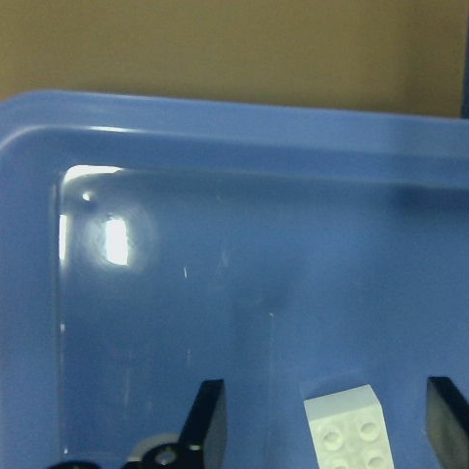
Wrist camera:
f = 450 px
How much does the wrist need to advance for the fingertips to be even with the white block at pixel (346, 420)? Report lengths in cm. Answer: 2.7
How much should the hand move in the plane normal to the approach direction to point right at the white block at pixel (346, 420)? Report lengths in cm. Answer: 1.1 right and 2.3 down
